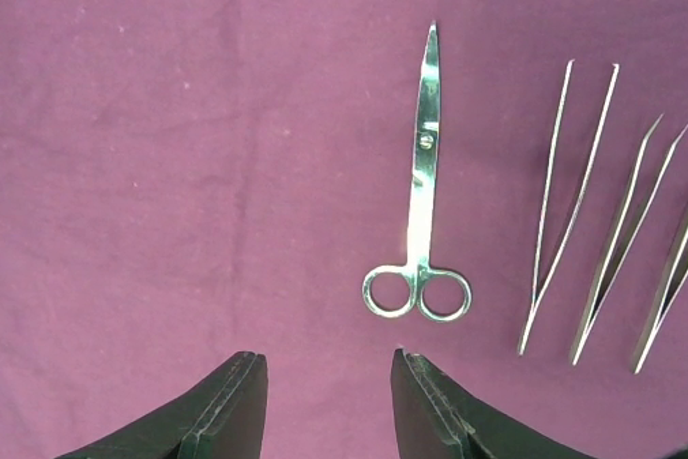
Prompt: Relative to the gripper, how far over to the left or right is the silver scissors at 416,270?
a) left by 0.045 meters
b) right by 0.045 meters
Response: b

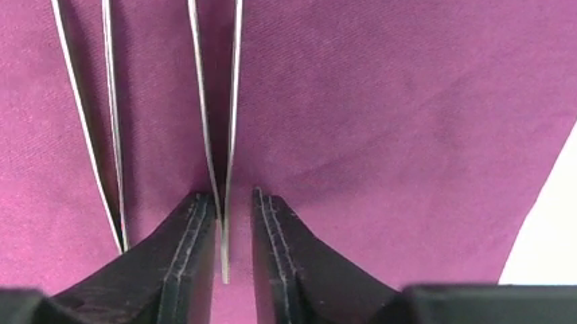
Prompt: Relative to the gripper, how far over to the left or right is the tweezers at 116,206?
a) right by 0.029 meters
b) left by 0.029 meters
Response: b

